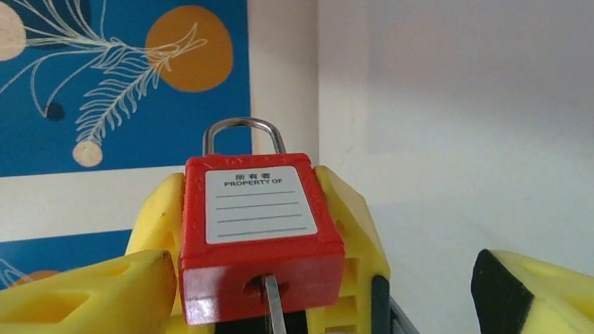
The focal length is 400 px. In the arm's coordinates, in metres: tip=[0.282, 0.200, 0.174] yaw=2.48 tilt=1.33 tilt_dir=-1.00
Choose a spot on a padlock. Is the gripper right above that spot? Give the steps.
Padlock: at (260, 229)
Where the gripper would land: (325, 269)
Error right in the image ≈ -0.007 m
Error up in the image ≈ 0.007 m
Image right, in the arm's axes = (cos(yaw), sin(yaw)) = (cos(2.48), sin(2.48)) = (-0.789, 0.614)
Image up, in the arm's axes = (-sin(yaw), cos(yaw)) = (-0.614, -0.789)
Move = error right × image right + error up × image up = -0.007 × (-0.789, 0.614) + 0.007 × (-0.614, -0.789) = (0.001, -0.010) m
Goal = tip + move = (0.282, 0.200) + (0.001, -0.010) = (0.283, 0.190) m
Length of the move = √(0.001² + (-0.010)²) = 0.010 m
Lined up (within 0.02 m)? 0.010 < 0.02, so yes
